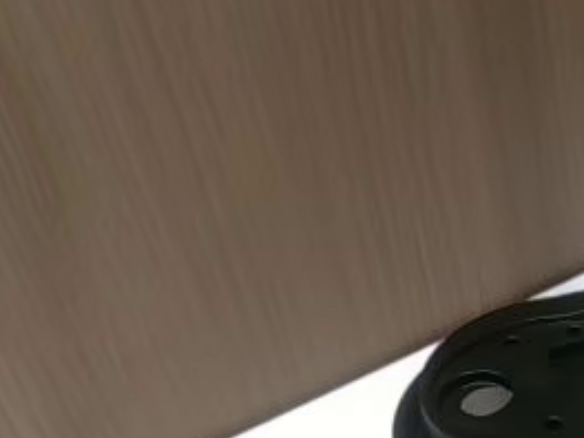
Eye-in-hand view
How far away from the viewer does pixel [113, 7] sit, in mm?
Close to 342 mm.
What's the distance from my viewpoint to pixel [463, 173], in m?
About 0.417 m.
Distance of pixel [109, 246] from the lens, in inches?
14.6 in, roughly.
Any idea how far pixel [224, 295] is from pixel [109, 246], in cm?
I'd say 5.6 cm.
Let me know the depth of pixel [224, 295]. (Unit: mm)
The camera is 396 mm from pixel [224, 295].
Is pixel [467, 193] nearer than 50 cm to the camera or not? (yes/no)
yes
